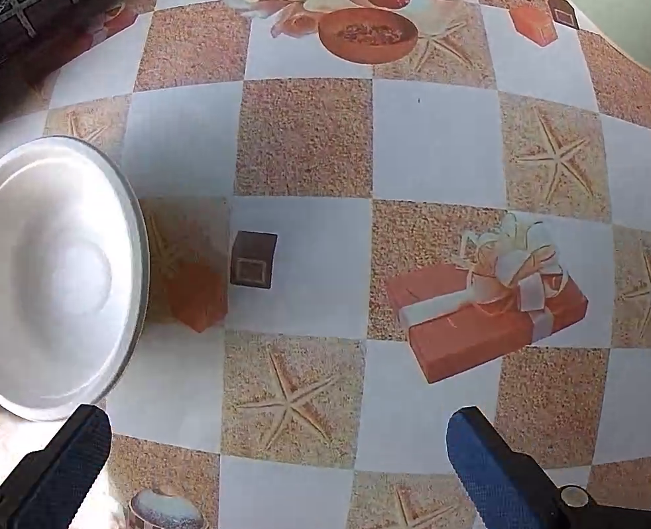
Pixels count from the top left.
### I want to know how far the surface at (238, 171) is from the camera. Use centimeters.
Its depth is about 18.9cm.

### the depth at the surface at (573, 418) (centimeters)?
About 16.8cm.

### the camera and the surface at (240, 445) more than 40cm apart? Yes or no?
No

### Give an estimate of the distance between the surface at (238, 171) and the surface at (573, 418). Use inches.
My estimate is 8.1in.

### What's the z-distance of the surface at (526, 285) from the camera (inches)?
6.9in from the camera.

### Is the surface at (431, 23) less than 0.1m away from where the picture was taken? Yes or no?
No

